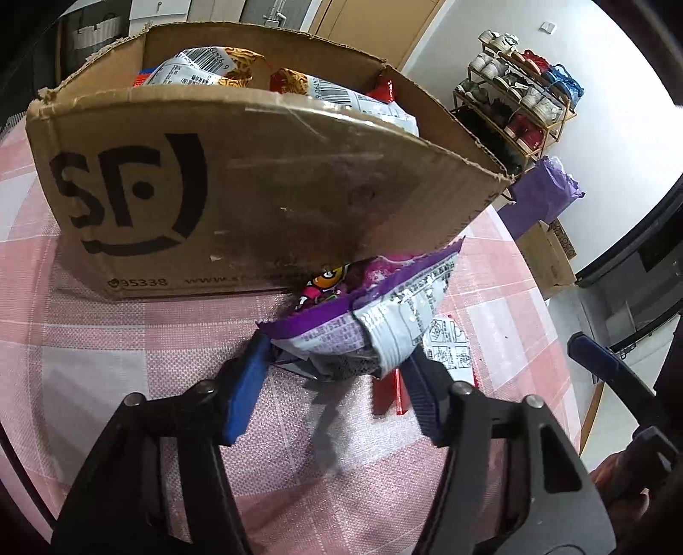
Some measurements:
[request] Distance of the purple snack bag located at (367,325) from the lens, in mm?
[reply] 86 millimeters.
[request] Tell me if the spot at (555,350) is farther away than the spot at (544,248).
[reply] No.
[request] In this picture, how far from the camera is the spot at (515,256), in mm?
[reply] 366 millimeters.
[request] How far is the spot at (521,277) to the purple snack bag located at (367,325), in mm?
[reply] 377 millimeters.
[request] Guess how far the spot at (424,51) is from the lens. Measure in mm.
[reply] 2354 millimeters.
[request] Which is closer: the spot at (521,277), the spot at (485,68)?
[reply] The spot at (521,277).
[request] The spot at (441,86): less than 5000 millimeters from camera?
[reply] Yes.
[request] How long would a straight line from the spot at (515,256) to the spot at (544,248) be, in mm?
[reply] 1398 millimeters.
